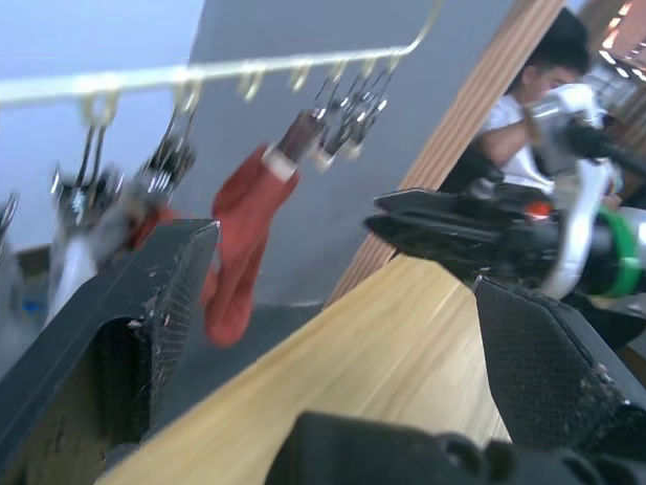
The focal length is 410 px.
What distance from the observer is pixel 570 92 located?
0.717ft

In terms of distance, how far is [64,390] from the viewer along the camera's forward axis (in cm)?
5.8

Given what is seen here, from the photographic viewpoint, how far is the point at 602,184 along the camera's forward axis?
217 millimetres

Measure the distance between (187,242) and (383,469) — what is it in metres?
0.053

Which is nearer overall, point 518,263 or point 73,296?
point 73,296

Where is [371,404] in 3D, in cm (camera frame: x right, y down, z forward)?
(4.9, 16.6, 42.4)

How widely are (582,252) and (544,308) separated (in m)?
0.175

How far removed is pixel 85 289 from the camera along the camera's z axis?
67 millimetres

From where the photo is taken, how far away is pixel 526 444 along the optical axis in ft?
0.264

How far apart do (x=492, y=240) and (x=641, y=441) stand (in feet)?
0.585

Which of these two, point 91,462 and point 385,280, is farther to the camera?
point 385,280

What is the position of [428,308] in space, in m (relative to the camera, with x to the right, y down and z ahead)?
(0.149, 0.093, 0.587)

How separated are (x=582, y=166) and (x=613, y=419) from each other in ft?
0.641

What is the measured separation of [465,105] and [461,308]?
0.284 meters

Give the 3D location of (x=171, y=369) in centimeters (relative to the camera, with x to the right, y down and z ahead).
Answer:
(-2.8, 2.4, 7.7)

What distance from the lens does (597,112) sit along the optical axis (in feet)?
0.714

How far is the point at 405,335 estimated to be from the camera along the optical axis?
528 millimetres

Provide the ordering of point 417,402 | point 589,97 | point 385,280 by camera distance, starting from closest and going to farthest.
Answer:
point 589,97 → point 417,402 → point 385,280

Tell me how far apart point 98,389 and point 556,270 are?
0.771ft

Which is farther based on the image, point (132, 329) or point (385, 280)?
point (385, 280)

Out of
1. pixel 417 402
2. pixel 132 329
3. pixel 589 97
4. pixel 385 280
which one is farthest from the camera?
pixel 385 280

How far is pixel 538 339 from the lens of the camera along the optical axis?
0.081 m

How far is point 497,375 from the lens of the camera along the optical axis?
0.094m
